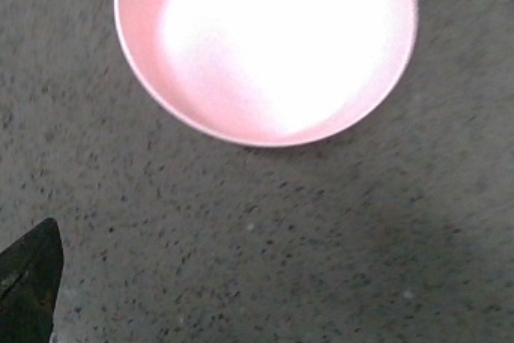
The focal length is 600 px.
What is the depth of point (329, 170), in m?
0.268
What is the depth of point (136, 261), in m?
0.248
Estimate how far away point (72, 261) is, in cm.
24.5
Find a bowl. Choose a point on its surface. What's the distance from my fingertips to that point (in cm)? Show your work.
Where the fingertips would meet: pixel (295, 235), depth: about 10.0 cm
Bowl: pixel (268, 8), depth: about 29.0 cm
Ahead = object depth - fingertip depth = 29.0 - 10.0 = 19.0 cm
Right of the fingertips: about 0.2 cm
Down from the fingertips: about -6.7 cm
Total distance = sqrt(ahead^2 + right^2 + down^2) = sqrt(19.0^2 + 0.2^2 + (-6.7)^2) = 20.1 cm
